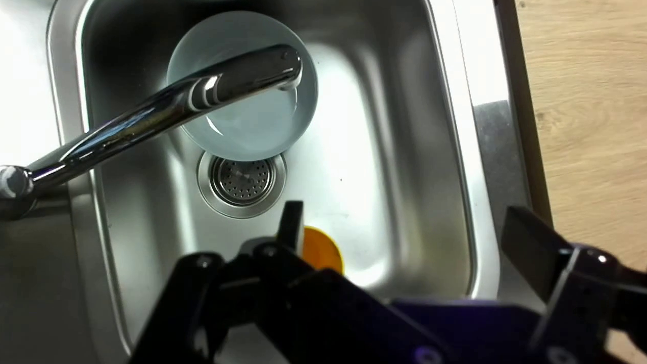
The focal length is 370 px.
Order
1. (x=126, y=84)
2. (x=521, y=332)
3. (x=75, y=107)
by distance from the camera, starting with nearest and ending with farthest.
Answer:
(x=521, y=332), (x=75, y=107), (x=126, y=84)

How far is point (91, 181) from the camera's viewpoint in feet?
1.16

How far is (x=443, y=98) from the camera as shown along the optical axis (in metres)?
0.40

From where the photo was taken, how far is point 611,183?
397 millimetres

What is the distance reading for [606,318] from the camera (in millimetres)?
83

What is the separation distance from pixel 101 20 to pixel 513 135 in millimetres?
431

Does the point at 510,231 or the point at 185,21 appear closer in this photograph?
the point at 510,231

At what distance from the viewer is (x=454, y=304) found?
0.10 metres

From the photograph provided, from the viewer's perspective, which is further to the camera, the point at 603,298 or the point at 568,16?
the point at 568,16

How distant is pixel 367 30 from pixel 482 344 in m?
0.48

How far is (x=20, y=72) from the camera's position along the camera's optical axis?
0.36m

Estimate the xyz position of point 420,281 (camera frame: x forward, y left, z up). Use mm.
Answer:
(489, -127, -130)

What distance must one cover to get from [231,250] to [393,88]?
0.31m

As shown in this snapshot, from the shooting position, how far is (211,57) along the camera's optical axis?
0.49 m

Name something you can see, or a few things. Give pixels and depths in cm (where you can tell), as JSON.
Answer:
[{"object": "chrome faucet", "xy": [242, 79]}, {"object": "drain", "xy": [243, 180], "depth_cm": 51.3}, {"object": "sink", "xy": [348, 124], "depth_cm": 53.2}, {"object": "pale bowl", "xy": [251, 127], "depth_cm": 51.2}]

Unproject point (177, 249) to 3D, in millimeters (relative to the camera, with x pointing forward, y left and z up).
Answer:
(495, 193, -90)

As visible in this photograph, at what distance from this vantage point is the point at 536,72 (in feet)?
1.29

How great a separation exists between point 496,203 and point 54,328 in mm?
461
